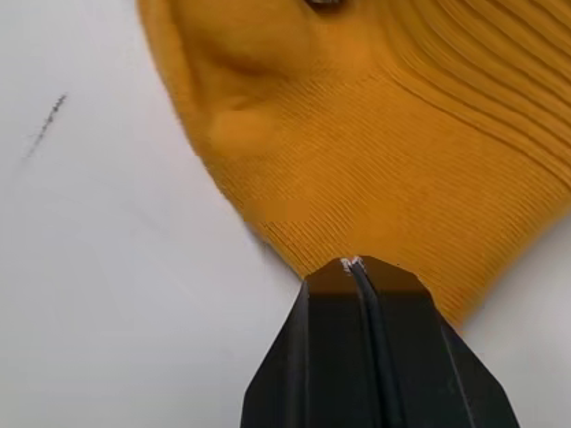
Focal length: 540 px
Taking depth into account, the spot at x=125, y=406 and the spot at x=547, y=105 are 10.3 centimeters apart.
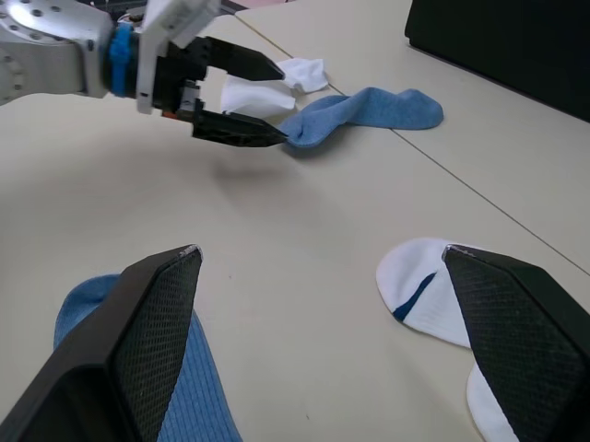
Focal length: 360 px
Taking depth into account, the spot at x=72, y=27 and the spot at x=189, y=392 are 24.8 centimeters apart.
